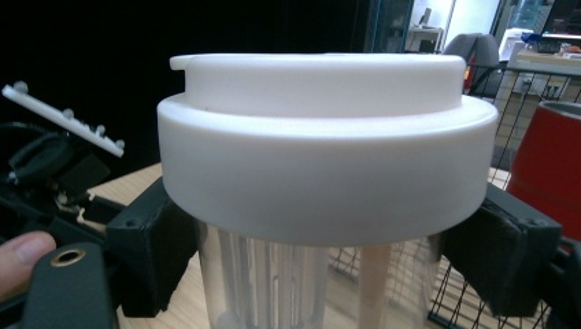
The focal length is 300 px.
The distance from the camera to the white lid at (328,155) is 5 cm.
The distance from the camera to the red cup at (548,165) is 23 cm.
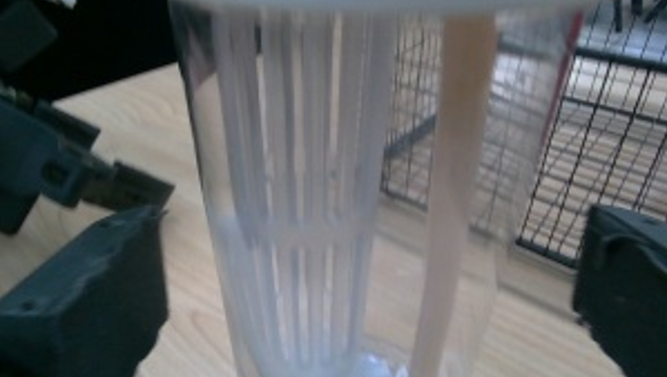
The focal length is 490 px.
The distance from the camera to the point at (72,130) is 29 cm.
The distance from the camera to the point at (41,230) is 25 cm.
